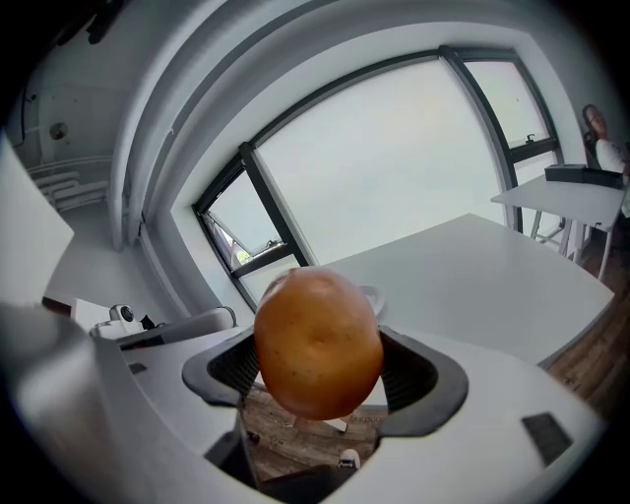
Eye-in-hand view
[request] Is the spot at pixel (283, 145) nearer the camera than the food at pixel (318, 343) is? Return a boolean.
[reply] False
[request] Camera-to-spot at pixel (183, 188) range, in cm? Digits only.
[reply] 91.4
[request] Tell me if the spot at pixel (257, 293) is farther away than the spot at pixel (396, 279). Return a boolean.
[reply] True
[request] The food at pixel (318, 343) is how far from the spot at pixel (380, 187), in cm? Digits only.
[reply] 98.2
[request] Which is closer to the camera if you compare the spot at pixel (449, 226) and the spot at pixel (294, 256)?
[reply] spot at pixel (449, 226)
